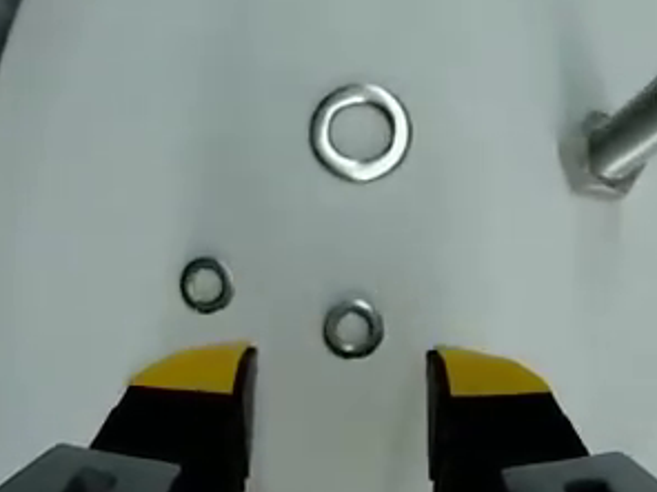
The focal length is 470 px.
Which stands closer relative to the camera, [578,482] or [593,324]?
[578,482]

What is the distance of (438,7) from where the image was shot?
16.5cm

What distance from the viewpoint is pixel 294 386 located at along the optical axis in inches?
5.89

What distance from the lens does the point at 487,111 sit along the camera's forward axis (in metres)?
0.158

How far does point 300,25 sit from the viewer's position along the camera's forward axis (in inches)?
6.54

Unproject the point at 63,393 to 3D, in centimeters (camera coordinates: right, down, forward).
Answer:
(-9.8, 6.1, 15.2)

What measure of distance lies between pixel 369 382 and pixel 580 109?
0.125 metres

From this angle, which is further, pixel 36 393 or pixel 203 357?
pixel 36 393

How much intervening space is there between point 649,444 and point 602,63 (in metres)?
0.154

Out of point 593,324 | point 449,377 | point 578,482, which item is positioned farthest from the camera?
point 593,324

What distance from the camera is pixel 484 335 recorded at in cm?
14.8

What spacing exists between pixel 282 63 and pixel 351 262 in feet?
0.255

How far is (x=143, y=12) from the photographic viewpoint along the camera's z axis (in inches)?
6.74

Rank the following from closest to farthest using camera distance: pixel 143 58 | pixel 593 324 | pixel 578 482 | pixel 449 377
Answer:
pixel 578 482
pixel 449 377
pixel 593 324
pixel 143 58

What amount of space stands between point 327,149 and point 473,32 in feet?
0.246

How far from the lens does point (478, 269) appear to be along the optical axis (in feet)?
0.497

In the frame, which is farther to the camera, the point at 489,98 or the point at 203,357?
the point at 489,98

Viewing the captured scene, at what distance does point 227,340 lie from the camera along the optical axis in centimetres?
15.3

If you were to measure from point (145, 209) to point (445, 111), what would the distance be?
0.113 meters

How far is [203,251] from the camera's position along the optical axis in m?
0.157

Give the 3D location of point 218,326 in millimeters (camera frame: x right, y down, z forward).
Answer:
(-36, 28, 153)

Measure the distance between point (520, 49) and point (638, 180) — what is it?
0.070 metres

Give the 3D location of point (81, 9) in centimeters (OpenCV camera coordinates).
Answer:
(-11.5, -10.3, 17.4)
